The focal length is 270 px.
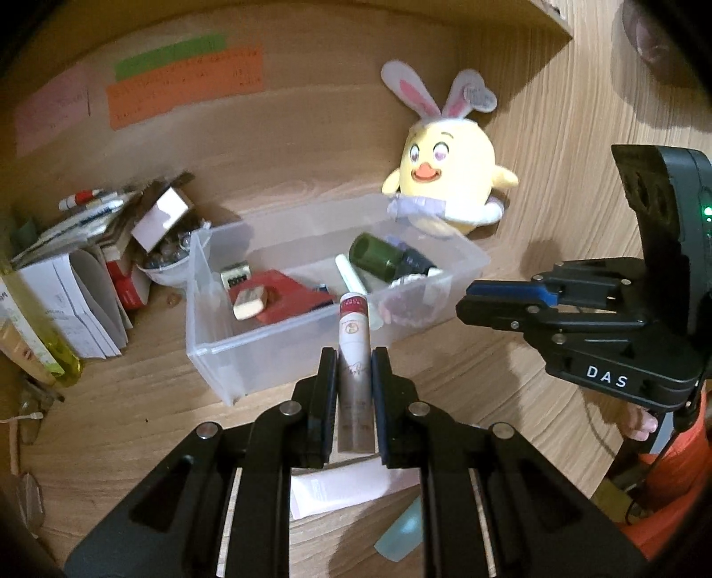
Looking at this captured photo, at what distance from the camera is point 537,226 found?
1.083 feet

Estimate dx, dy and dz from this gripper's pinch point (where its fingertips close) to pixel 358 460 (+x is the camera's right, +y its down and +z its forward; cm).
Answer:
(0.2, 8.9, 3.8)

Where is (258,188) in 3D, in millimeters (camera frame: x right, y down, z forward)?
(-137, -139, 348)

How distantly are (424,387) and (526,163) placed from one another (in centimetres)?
33.6

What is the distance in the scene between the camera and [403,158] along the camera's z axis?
1.227 ft

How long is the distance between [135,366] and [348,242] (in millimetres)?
294

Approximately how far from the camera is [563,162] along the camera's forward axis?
254mm

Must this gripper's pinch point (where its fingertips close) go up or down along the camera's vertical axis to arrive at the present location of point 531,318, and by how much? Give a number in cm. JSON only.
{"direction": "up", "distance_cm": 2.0}

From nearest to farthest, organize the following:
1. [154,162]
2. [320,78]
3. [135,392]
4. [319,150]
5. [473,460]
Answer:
1. [473,460]
2. [135,392]
3. [154,162]
4. [320,78]
5. [319,150]

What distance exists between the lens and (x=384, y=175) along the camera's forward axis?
16.87 inches

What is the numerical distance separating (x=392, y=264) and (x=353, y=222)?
8.2 centimetres

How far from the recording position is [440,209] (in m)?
0.31

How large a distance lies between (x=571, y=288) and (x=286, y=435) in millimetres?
168

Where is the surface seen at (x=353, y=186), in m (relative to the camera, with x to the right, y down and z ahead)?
(-0.004, -0.163, 0.418)

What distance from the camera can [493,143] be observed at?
34.6 cm

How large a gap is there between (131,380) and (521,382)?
14.97 inches

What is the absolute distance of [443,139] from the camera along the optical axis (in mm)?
305

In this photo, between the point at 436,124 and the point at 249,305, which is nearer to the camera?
the point at 249,305

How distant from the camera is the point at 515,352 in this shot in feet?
0.79

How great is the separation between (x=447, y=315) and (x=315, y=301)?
0.14m

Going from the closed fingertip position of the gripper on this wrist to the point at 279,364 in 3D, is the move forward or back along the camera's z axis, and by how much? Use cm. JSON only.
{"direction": "forward", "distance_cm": 6.2}

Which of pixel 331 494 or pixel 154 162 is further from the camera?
pixel 154 162

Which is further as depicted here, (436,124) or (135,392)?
(436,124)

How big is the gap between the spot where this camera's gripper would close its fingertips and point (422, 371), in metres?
0.12

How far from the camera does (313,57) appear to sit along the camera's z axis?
26.0cm

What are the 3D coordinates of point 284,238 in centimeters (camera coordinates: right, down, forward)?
(-8.1, -5.6, 30.1)

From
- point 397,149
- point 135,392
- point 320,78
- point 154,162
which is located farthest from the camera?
point 397,149
